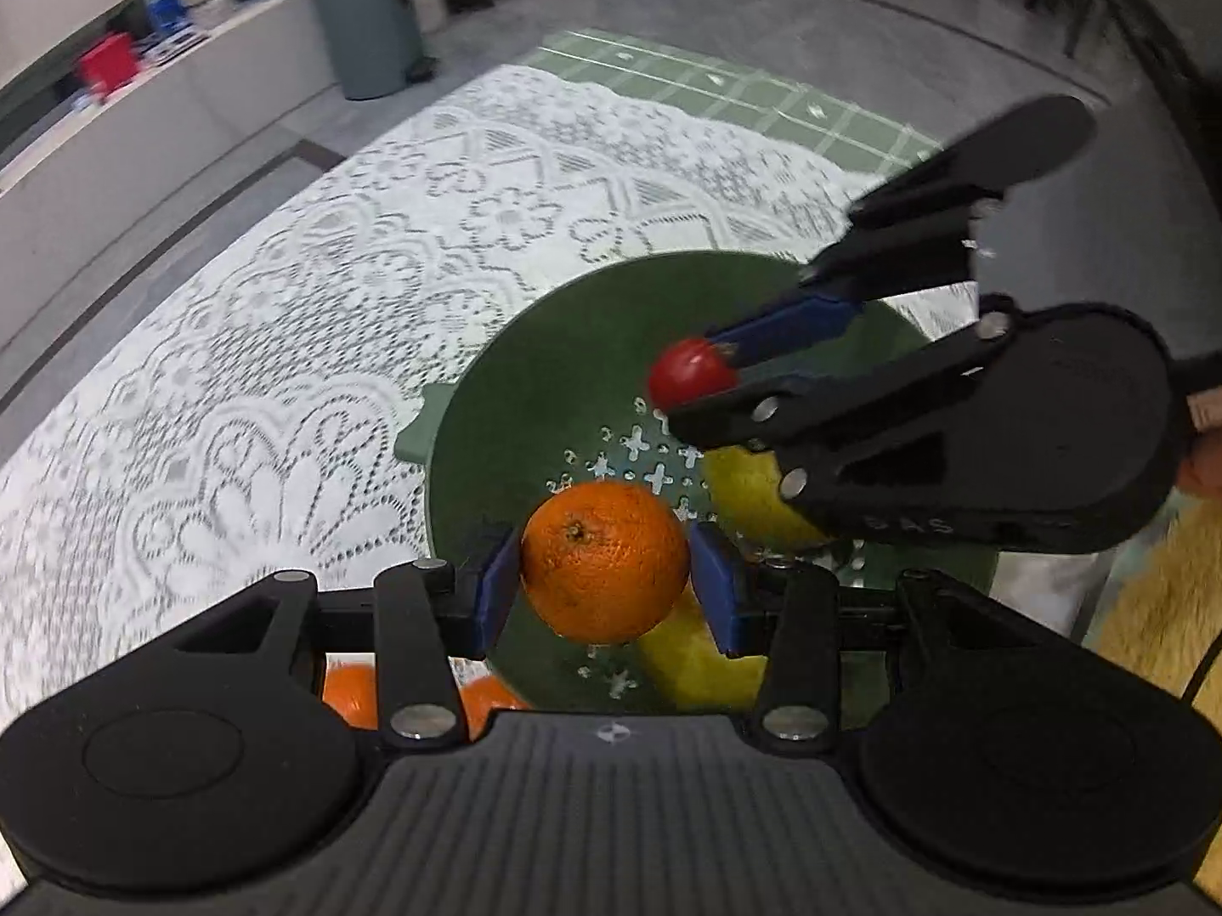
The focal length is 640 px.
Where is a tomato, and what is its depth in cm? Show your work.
Location: (692, 372)
Opposite edges: (648, 383), (725, 357)
Span in the image = √((725 − 648)² + (383 − 357)²) = 81 px
Physical span ≈ 2.6 cm
Depth = focal length × physical span ÷ span in the image = 640 × 2.6 ÷ 81 = 20.5 cm
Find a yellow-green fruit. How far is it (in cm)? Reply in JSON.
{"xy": [758, 500], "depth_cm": 22.6}
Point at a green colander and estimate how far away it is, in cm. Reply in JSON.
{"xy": [524, 364], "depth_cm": 24.8}
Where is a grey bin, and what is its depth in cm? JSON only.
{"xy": [367, 19], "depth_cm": 124.0}
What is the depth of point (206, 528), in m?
0.279
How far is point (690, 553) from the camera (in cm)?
14.4
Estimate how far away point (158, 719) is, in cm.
5.0
